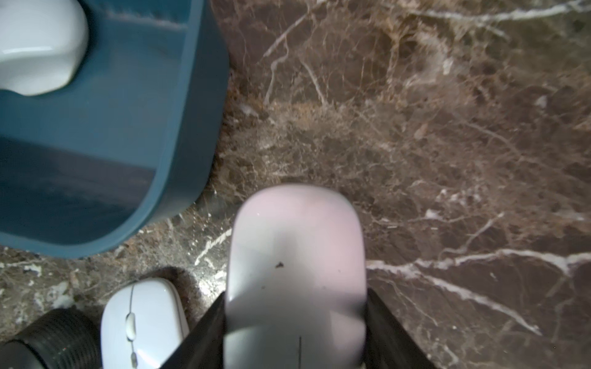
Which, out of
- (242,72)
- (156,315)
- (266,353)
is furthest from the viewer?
(242,72)

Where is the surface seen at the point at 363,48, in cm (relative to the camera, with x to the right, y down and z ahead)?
(5.2, -9.5, 15.4)

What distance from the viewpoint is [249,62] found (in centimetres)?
15.9

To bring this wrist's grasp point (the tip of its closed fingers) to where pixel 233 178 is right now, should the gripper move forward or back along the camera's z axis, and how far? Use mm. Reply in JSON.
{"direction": "forward", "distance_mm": 62}

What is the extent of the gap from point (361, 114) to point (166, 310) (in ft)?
0.611

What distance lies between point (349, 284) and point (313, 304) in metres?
0.016

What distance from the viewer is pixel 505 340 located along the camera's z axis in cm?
14.0

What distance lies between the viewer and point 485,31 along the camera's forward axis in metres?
0.149

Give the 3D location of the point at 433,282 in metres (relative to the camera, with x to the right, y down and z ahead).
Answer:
(0.099, 0.064, 0.145)

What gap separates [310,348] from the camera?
0.254 ft

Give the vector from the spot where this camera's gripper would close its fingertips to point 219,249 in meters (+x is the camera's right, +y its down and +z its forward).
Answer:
(-0.056, -0.005, 0.061)

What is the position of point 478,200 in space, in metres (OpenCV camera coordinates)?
(0.130, 0.010, 0.145)

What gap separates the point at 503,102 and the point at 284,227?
180mm

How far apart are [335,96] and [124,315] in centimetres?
20.4

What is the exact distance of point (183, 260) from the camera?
15.8cm

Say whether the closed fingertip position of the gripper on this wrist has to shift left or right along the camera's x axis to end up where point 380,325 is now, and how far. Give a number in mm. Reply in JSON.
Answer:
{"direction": "right", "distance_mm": 31}

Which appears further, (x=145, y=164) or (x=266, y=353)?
(x=145, y=164)

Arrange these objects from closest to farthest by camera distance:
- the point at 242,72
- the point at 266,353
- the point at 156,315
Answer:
the point at 266,353
the point at 156,315
the point at 242,72

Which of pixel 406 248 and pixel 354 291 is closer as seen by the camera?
pixel 354 291

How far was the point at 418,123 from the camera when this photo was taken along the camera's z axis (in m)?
0.150

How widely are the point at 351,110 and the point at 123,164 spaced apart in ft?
0.587

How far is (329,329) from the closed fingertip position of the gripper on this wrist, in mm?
21

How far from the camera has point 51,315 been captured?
5.75 inches

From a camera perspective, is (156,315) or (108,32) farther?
(108,32)

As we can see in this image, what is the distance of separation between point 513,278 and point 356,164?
5.06 inches

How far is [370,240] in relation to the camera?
0.489 ft

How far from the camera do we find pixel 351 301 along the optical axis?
0.263 feet
